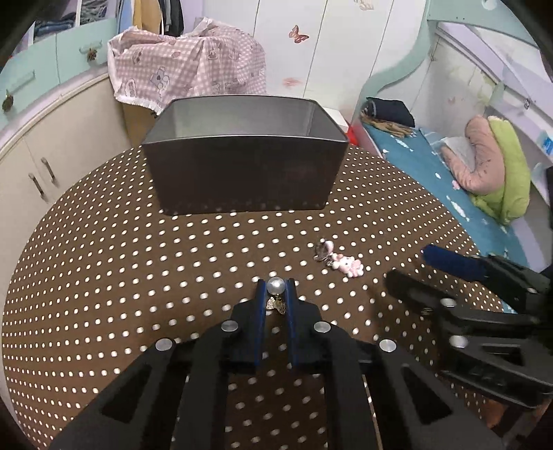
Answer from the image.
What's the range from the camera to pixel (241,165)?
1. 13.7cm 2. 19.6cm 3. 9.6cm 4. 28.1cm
1.
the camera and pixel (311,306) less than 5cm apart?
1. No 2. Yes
1.
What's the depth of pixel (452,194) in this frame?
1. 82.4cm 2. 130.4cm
1.
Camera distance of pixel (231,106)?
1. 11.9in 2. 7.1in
2.
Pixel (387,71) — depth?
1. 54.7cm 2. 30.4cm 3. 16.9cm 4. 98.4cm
4.
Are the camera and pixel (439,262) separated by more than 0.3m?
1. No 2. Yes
1.
